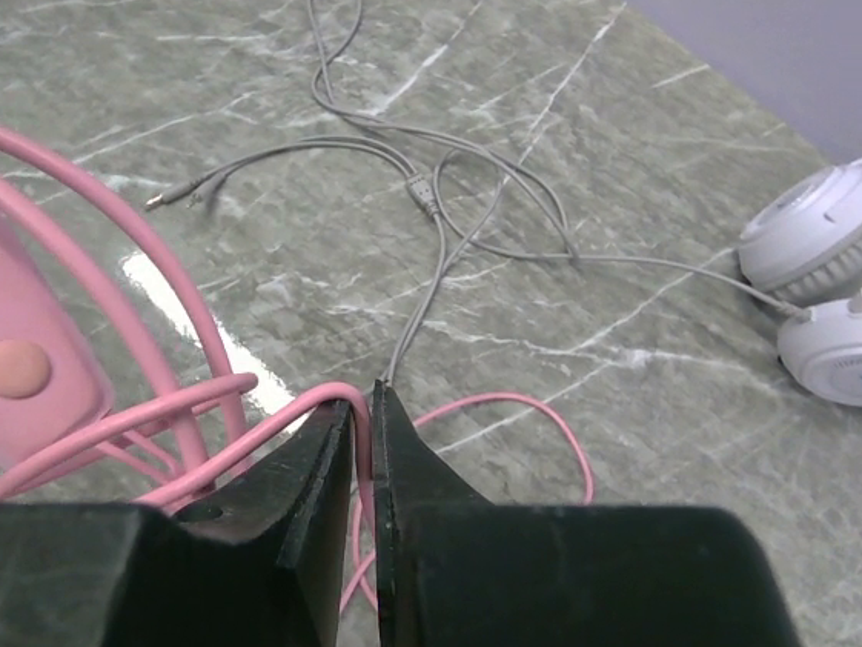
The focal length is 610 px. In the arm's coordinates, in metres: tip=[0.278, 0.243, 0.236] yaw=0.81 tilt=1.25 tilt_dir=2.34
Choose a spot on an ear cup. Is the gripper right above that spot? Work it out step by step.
Ear cup: pixel (821, 349)
Spot straight below the gripper: (337, 494)
Error right in the image ≈ 0.296 m
Error up in the image ≈ 0.084 m
Image right, in the arm's axes = (cos(yaw), sin(yaw)) = (cos(0.81), sin(0.81)) = (0.689, 0.724)
Image up, in the arm's axes = (-sin(yaw), cos(yaw)) = (-0.724, 0.689)
Move = error right × image right + error up × image up = 0.296 × (0.689, 0.724) + 0.084 × (-0.724, 0.689) = (0.143, 0.272) m
New position = tip + move = (0.278, 0.243) + (0.143, 0.272) = (0.421, 0.515) m
Distance to move = √(0.143² + 0.272²) = 0.307 m
Lined up (within 0.02 m)? 0.307 ≥ 0.02, so no
